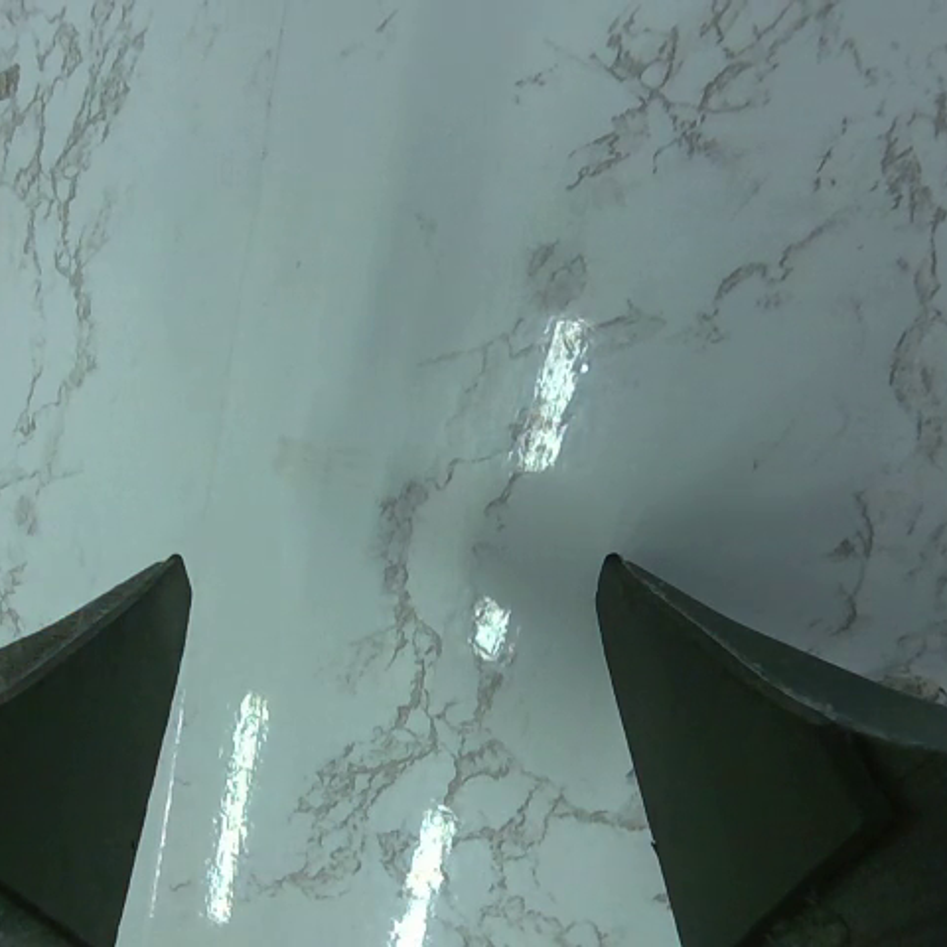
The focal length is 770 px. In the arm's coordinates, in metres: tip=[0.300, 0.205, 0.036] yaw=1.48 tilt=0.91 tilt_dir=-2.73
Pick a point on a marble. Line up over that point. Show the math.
Marble: pixel (413, 306)
Going straight down, the gripper lands at: (455, 558)
Error right in the picture ≈ -0.009 m
Error up in the picture ≈ 0.054 m
Picture right, in the arm's axes = (cos(yaw), sin(yaw)) = (cos(1.48), sin(1.48)) = (0.091, 0.996)
Picture up, in the arm's axes = (-sin(yaw), cos(yaw)) = (-0.996, 0.091)
Move = error right * picture right + error up * picture up = -0.009 * (0.091, 0.996) + 0.054 * (-0.996, 0.091) = (-0.055, -0.004) m
New position = tip + move = (0.300, 0.205) + (-0.055, -0.004) = (0.245, 0.201) m
Length of the move = sqrt((-0.055)^2 + (-0.004)^2) = 0.055 m
Already lined up (within 0.02 m)? 0.055 >= 0.02, so no
